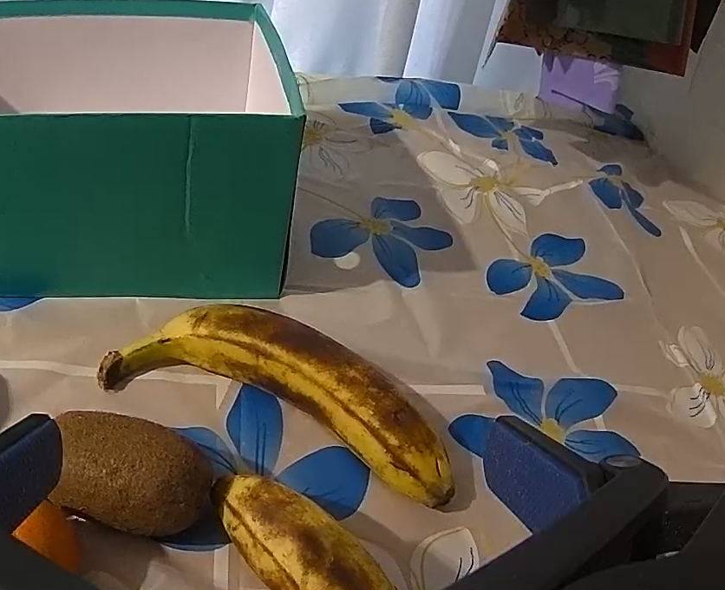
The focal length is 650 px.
Determine the distance from the spot at pixel <311, 299> to the spot at pixel <711, 157>. Roughly is fine. Use a full sentence. The actual distance between the spot at pixel <311, 299> and the spot at pixel <711, 157> is close to 48 cm.
Checking: how far is the spot at pixel <563, 160> from the spot at pixel <626, 25>? Roughly is fine. Use a full sentence. Between the spot at pixel <563, 160> and the spot at pixel <626, 25>, the distance is 18 cm.
Distance from the spot at pixel <268, 586> to the spot at pixel <260, 212>? Roughly is fine. Use a full sentence. Between the spot at pixel <260, 212> and the spot at pixel <268, 586>, the distance is 18 cm.
